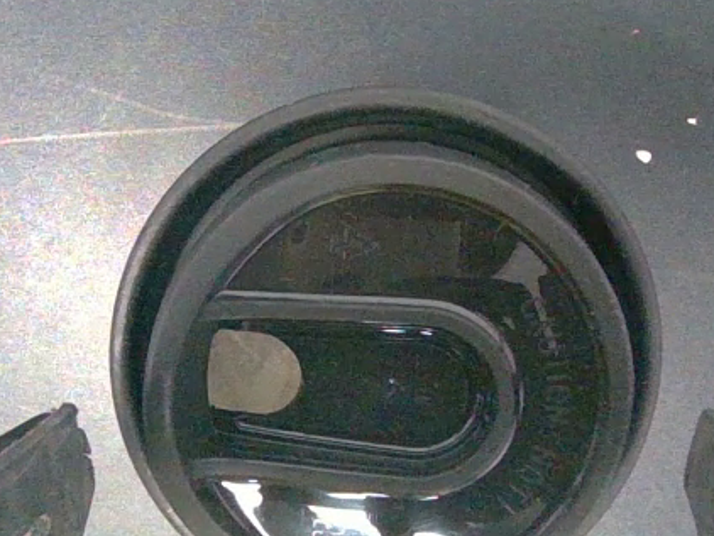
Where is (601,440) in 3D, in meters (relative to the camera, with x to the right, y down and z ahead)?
(0.035, 0.025, 0.096)

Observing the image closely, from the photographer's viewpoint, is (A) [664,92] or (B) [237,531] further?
(A) [664,92]

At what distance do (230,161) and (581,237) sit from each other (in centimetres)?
5.3

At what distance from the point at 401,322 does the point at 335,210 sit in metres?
0.019

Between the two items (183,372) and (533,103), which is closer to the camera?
(183,372)

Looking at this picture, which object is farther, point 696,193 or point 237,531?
point 696,193

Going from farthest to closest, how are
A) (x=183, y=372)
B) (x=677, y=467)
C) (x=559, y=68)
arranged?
(x=677, y=467) → (x=559, y=68) → (x=183, y=372)

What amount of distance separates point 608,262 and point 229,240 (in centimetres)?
5.7

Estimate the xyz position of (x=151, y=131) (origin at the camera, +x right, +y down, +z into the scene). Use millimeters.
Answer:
(-60, -40, 193)

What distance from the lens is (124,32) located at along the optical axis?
187 mm

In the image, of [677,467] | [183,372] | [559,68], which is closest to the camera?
[183,372]

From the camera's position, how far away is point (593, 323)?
9.3 centimetres

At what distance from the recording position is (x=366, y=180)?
0.294 feet

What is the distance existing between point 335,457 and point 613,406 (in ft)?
0.133

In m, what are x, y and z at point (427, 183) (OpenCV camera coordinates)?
(0.010, -0.012, 0.090)

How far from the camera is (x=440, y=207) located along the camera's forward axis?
91 mm

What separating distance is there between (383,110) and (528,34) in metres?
0.107

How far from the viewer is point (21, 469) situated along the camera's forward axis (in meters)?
0.081

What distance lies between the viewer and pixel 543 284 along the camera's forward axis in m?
0.093

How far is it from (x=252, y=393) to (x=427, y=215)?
36mm

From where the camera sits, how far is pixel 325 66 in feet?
0.619

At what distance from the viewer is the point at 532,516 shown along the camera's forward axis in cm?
10.0

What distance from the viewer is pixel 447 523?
100mm
